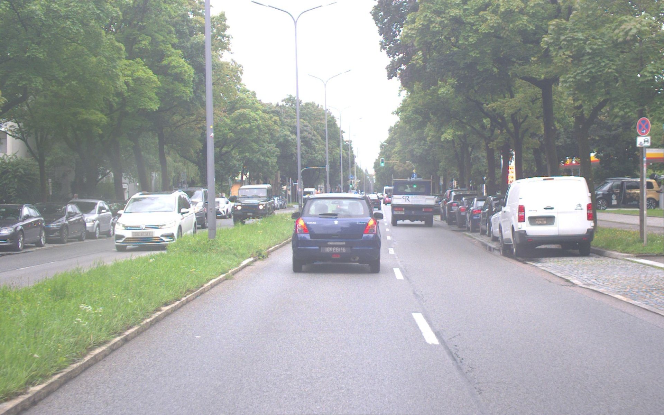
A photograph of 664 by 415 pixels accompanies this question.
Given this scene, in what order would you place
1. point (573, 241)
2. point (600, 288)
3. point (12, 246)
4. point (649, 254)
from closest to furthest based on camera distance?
point (600, 288), point (649, 254), point (573, 241), point (12, 246)

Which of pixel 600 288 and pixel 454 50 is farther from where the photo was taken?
pixel 454 50

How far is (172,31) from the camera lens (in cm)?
5975

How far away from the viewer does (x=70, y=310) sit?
11.7m

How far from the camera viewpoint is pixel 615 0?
27.6m

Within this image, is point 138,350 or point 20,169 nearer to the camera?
point 138,350

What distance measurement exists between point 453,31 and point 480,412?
2990 cm

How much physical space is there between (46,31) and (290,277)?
21186mm

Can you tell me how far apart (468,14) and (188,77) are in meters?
30.0

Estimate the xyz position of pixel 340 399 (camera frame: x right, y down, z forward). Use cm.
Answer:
(8, 142, 864)

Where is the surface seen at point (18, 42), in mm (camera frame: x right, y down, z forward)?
(-10890, -5573, 41399)

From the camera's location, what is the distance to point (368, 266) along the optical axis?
2194 cm

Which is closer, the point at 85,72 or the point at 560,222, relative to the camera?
the point at 560,222

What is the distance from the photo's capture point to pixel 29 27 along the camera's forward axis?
4174 cm

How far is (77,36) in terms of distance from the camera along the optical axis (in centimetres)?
3903

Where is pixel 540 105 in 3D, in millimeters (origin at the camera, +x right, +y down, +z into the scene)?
(8748, -4026, 49296)

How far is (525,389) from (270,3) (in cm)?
4759

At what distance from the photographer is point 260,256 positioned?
25.8m

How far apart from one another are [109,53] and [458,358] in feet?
117

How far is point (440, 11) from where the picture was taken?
34353 mm

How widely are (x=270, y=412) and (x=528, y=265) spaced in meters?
19.1

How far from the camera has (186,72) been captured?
5751 cm

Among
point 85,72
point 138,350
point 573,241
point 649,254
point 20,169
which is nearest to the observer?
point 138,350
